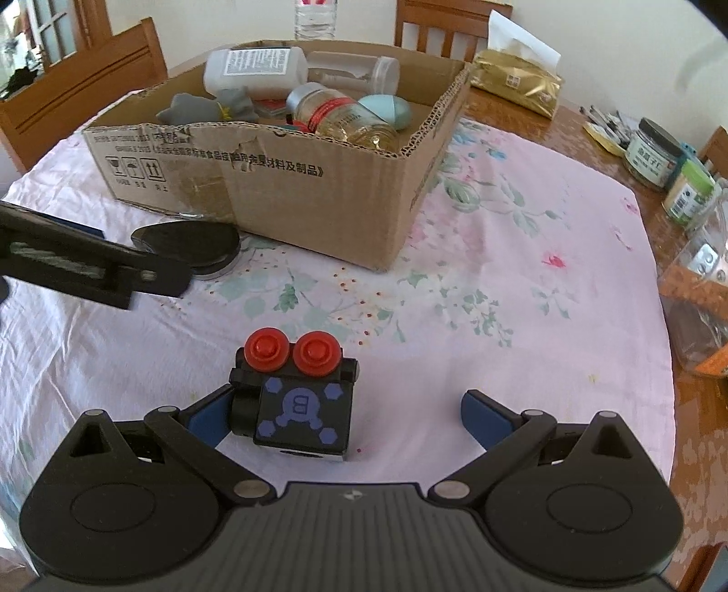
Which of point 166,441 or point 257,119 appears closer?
point 166,441

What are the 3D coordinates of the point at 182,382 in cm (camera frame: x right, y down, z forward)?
(-8.5, 3.5, 15.2)

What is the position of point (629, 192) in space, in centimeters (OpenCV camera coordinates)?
(31.3, -13.5, 26.6)

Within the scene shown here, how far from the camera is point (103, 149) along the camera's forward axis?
17.8cm

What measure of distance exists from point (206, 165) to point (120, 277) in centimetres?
9.8

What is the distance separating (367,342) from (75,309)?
0.194 meters

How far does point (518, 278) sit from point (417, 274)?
0.066 metres

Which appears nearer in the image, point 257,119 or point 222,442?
point 222,442

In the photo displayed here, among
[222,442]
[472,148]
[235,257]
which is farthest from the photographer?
[472,148]

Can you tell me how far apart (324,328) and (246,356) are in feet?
0.165

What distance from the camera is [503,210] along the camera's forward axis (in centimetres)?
22.6

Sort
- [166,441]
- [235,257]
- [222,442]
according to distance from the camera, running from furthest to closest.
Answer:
[235,257] > [222,442] > [166,441]

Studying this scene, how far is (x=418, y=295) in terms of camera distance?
0.182 m

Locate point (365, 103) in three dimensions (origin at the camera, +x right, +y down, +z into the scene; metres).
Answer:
(0.012, -0.181, 0.253)

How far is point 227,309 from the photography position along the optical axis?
0.176 metres

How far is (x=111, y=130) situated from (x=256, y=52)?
5.35 inches

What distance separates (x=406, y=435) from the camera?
142 mm

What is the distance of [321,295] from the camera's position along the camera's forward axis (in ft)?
0.596

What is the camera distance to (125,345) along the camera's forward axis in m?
0.161

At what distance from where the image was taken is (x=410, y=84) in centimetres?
29.2

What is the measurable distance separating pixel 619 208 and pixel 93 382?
44.8 cm

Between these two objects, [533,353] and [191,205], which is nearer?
[533,353]

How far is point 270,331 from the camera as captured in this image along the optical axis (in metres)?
0.135
